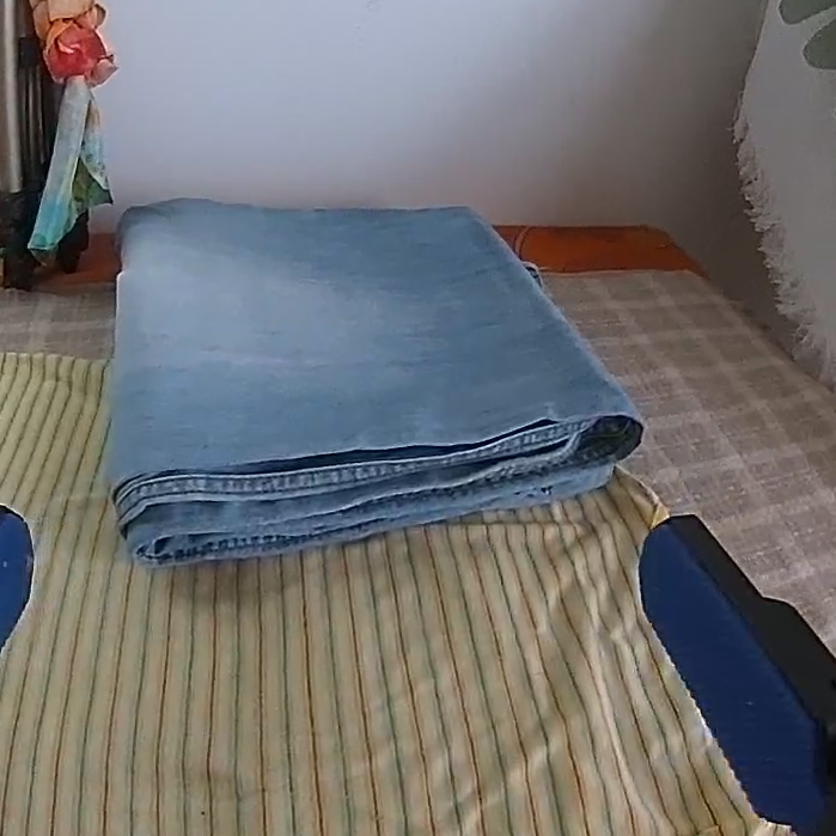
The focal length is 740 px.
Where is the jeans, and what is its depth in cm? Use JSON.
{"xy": [340, 366], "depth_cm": 35.9}
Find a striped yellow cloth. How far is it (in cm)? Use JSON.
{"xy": [266, 749], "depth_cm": 23.3}
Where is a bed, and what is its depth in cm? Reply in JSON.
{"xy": [746, 366], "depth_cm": 44.9}
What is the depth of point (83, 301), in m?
0.470
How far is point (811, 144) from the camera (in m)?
0.443
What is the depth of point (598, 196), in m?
0.612
